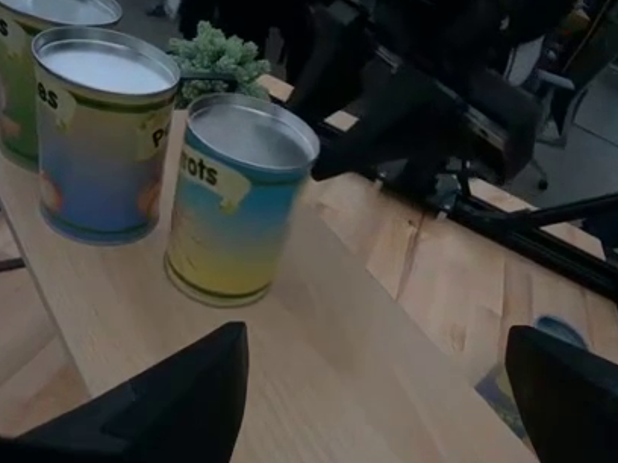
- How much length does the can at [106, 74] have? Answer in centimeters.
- 11.8 centimeters
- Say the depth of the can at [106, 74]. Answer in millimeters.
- 244 millimeters
